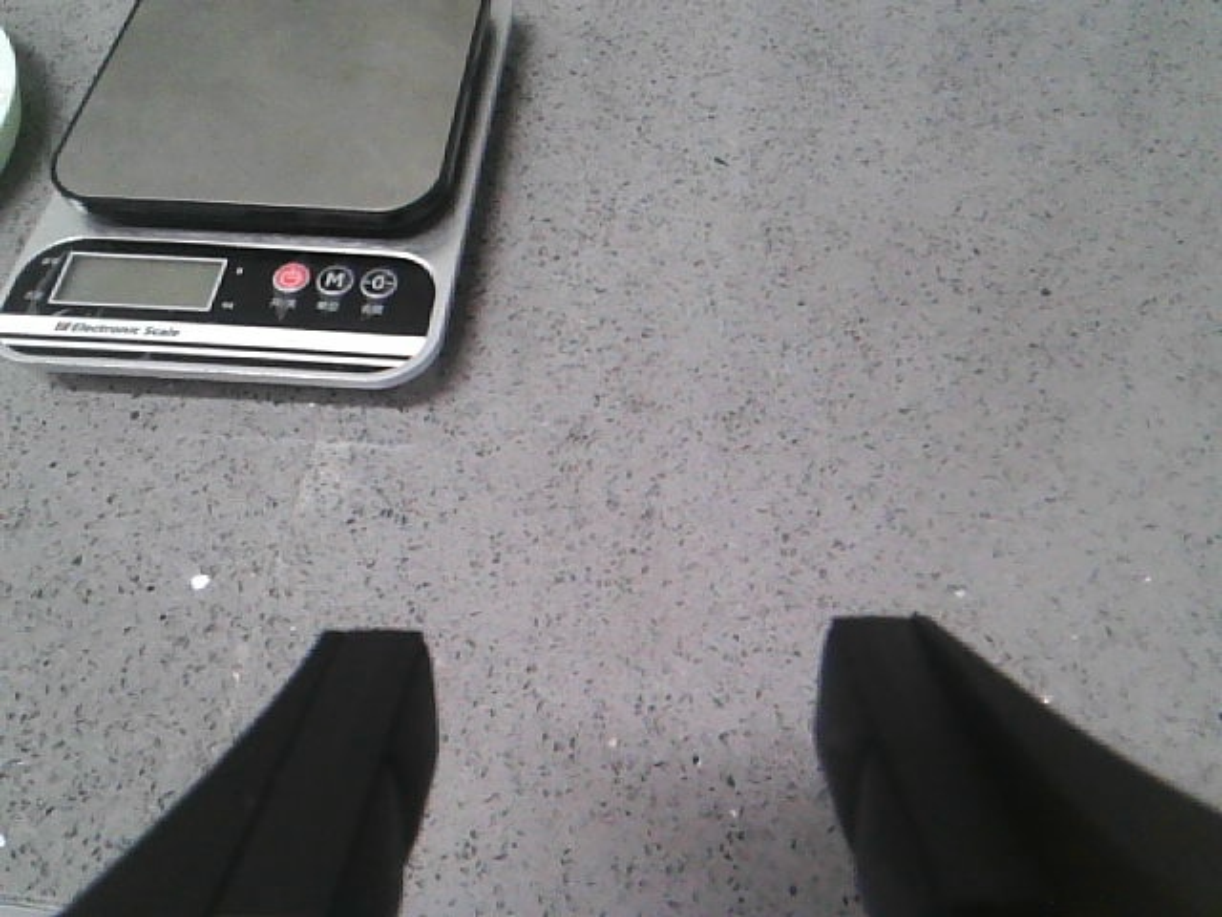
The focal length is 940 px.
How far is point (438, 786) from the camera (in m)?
0.248
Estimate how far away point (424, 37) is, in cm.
35.1
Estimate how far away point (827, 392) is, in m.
0.310
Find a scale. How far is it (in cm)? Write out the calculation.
Position in the image: (264, 172)
Opposite edges: (51, 174), (475, 196)
Size in the image = √((475 − 51)² + (196 − 174)²) = 425 px
Physical size ≈ 14.1 cm
Depth = focal length × physical size / size in the image = 940 × 14.1 / 425 = 31.2 cm
